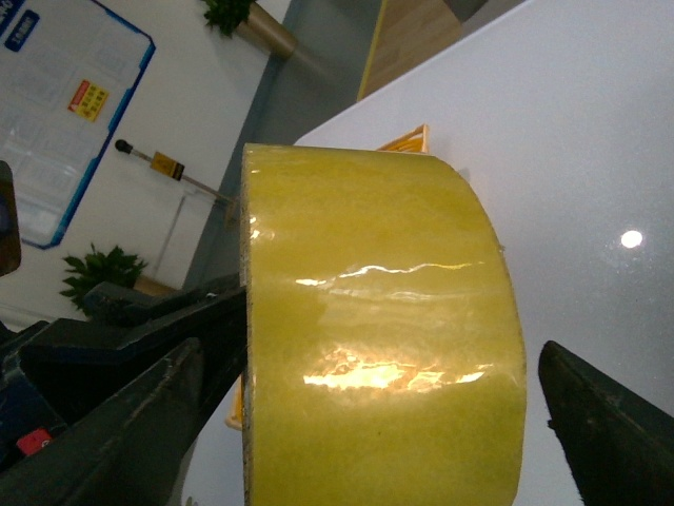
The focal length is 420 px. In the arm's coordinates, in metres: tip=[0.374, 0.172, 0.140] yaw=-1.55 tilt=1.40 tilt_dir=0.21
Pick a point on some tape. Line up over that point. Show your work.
Tape: pixel (369, 327)
Where the gripper would land: (369, 351)
Error right in the picture: about 0.014 m
Error up in the picture: about -0.007 m (measured parallel to the ground, though from here the point appears above the landing spot)
Picture right, in the arm's axes = (cos(yaw), sin(yaw)) = (cos(-1.55), sin(-1.55)) = (0.021, -1.000)
Picture up, in the arm's axes = (-sin(yaw), cos(yaw)) = (1.000, 0.021)
Move = error right * picture right + error up * picture up = 0.014 * (0.021, -1.000) + (-0.007) * (1.000, 0.021) = (-0.007, -0.014) m
New position = tip + move = (0.374, 0.172) + (-0.007, -0.014) = (0.367, 0.158) m
Distance to move = sqrt((-0.007)^2 + (-0.014)^2) = 0.016 m
Lined up to begin with (within 0.02 m)? 0.016 < 0.02, so yes
